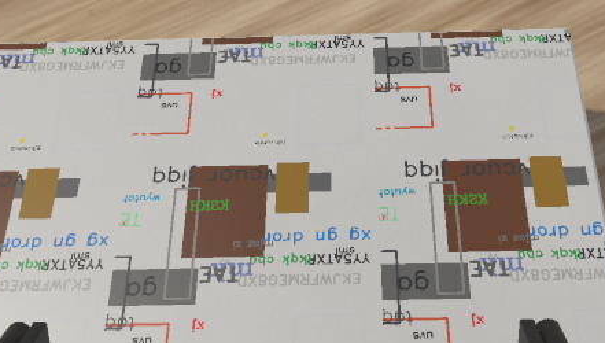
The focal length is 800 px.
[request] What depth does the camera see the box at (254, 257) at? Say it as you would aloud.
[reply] six inches
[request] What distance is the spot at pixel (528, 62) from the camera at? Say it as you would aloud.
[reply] seven inches
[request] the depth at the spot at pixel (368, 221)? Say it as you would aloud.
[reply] six inches
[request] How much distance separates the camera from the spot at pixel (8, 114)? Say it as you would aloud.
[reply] seven inches
